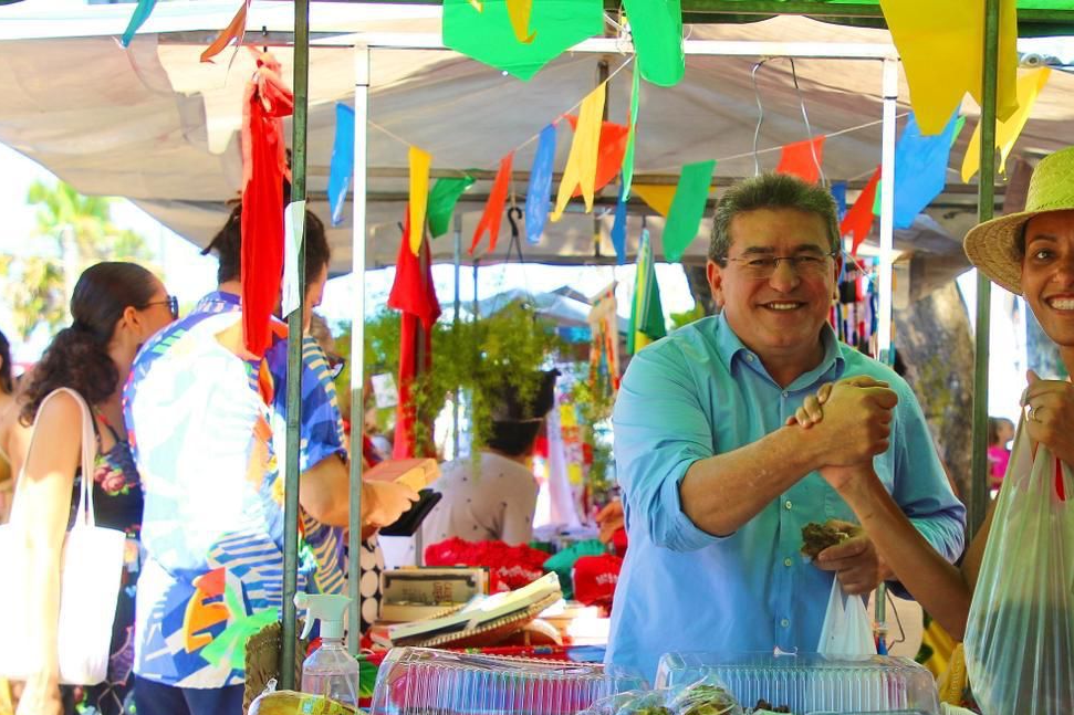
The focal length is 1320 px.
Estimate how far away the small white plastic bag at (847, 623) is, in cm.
247.7
